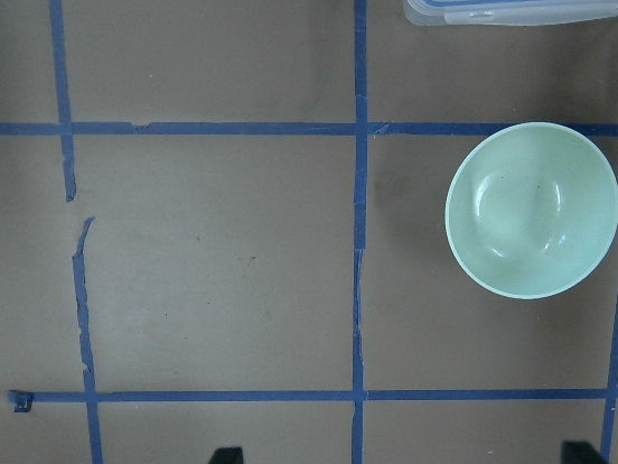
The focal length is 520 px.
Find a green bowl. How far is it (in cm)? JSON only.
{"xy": [533, 201], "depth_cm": 45.2}
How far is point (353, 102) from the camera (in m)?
0.436
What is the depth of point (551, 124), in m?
0.388
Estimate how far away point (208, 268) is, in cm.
45.9
